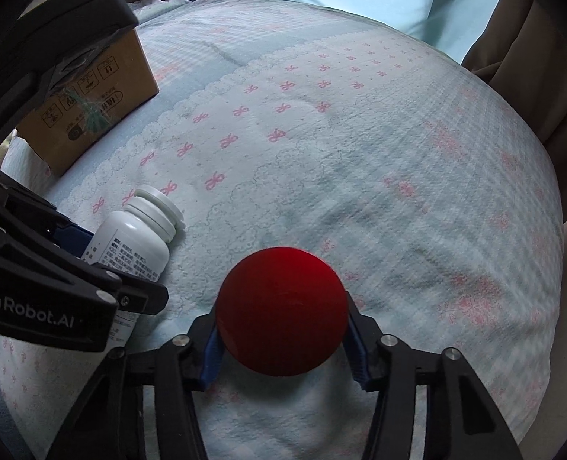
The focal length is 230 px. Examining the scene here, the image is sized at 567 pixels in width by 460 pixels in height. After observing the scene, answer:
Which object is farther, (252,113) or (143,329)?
(252,113)

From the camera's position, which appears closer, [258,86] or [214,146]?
[214,146]

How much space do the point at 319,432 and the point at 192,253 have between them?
5.03 inches

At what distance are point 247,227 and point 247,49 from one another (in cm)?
27.7

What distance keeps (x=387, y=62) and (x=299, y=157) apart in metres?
0.25

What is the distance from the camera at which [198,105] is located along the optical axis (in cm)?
19.3

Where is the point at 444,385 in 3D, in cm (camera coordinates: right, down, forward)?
(5.3, 5.0, 4.7)

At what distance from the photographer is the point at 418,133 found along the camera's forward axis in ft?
0.56

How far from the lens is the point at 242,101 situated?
19.0 cm

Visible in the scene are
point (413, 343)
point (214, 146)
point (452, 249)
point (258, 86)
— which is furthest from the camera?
point (258, 86)

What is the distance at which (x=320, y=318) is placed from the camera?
0.08 meters

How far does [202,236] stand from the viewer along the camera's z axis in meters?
0.14

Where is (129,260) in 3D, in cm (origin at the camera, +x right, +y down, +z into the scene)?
(-7.5, 1.4, 9.2)

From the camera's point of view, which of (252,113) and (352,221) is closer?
(352,221)

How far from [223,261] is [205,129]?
119mm

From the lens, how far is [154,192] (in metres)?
0.11

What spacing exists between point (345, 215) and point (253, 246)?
0.06 m

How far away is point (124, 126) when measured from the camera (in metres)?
0.19

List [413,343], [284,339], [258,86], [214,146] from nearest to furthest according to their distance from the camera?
[284,339] → [413,343] → [214,146] → [258,86]

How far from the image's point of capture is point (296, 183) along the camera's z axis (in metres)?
0.15

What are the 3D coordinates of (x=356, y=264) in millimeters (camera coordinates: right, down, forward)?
(42, 20, 125)

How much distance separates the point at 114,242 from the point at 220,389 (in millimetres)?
93

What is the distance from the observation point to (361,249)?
0.421ft
